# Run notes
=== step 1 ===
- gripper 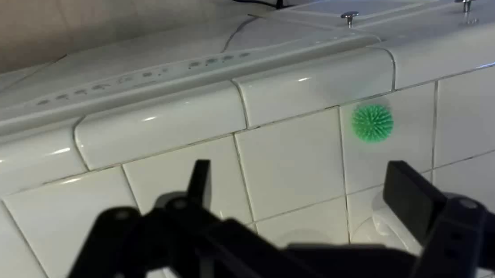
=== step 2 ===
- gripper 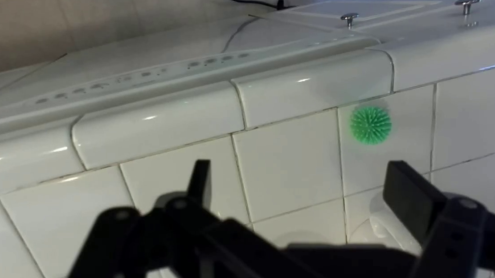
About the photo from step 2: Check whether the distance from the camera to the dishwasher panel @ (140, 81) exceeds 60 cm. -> no
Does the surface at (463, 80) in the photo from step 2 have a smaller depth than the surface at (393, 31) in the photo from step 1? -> yes
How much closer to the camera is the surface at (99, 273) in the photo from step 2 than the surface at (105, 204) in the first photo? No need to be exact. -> 24 cm
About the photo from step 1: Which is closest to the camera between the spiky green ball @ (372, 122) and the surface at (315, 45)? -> the spiky green ball @ (372, 122)
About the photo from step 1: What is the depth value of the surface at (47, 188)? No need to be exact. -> 30 cm
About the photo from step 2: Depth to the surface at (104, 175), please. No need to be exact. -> 31 cm
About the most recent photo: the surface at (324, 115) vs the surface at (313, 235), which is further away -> the surface at (313, 235)
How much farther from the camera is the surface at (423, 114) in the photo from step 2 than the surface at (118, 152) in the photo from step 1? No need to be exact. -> 6 cm
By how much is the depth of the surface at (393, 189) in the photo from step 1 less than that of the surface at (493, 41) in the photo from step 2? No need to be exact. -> 19 cm
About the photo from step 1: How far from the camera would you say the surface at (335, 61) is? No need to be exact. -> 33 cm
